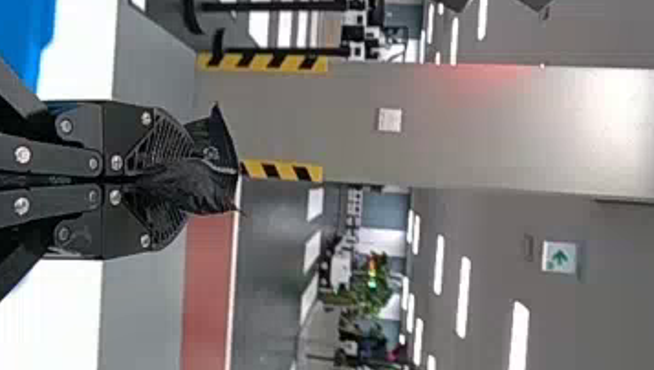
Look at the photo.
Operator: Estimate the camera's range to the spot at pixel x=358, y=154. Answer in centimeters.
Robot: Seen from the camera, the spot at pixel x=358, y=154 lies at a depth of 219.1 centimeters.
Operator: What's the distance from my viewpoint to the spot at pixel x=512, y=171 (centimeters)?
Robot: The camera is separated from the spot at pixel x=512, y=171 by 209.3 centimeters.
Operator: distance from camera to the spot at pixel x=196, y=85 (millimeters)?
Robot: Measured from the camera, the spot at pixel x=196, y=85 is 2298 millimeters away.
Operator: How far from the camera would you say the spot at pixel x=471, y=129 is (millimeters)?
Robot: Measured from the camera, the spot at pixel x=471, y=129 is 2122 millimeters away.
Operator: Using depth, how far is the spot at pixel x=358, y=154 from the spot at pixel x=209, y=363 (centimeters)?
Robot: The straight-line distance between the spot at pixel x=358, y=154 and the spot at pixel x=209, y=363 is 204.3 centimeters.
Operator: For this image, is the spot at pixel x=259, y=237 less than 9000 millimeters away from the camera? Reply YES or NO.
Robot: YES
